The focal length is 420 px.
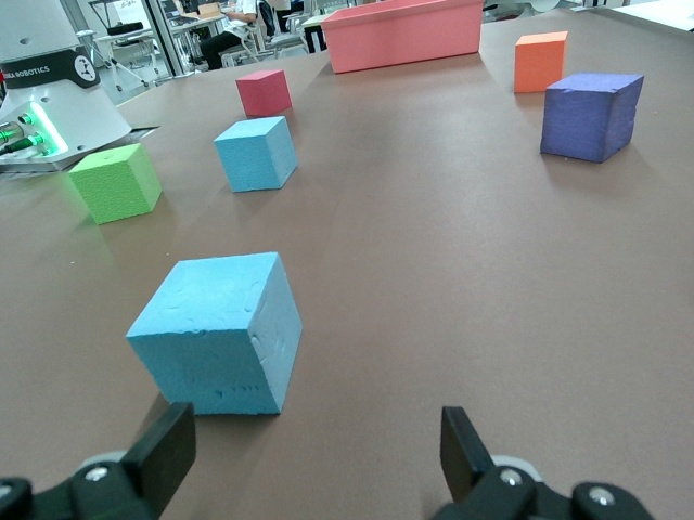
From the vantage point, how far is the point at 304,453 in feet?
0.635

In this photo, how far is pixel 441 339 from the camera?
0.238 metres

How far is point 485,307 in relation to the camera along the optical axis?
0.829ft

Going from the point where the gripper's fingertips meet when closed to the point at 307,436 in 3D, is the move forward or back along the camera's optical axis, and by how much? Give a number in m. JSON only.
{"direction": "forward", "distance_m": 0.037}

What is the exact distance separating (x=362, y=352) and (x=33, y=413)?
196 mm

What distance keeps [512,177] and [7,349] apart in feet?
1.409

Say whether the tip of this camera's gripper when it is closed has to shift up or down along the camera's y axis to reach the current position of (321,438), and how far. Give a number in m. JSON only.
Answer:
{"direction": "down", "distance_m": 0.024}

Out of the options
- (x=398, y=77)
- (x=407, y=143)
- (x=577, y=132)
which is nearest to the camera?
(x=577, y=132)

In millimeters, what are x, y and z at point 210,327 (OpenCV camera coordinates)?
(-61, 29, 184)

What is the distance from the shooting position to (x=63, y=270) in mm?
386

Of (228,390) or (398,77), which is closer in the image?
(228,390)

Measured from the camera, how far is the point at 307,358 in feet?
0.797

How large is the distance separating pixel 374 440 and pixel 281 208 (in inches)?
10.63

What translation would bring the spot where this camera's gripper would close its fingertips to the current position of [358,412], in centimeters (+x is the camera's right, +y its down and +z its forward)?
(1.5, 1.5, 4.4)

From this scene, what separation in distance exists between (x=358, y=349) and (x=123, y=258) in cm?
26.2

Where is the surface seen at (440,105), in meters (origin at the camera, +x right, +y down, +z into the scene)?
(0.131, -0.225, 0.602)

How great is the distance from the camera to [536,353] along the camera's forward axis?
0.716ft

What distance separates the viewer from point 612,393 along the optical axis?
7.56 inches

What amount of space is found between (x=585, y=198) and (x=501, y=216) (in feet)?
0.227

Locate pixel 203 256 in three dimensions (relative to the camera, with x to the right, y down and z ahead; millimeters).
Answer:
(-127, -5, 362)

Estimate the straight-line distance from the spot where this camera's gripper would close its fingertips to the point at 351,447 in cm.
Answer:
4.0

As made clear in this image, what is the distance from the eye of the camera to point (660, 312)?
0.227 m

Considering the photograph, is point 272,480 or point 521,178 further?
point 521,178

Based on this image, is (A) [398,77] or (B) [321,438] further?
(A) [398,77]

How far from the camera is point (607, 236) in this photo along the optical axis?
29.0 centimetres

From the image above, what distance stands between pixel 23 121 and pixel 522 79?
754 millimetres

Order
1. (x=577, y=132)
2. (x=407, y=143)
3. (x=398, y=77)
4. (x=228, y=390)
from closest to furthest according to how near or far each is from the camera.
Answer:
(x=228, y=390) → (x=577, y=132) → (x=407, y=143) → (x=398, y=77)
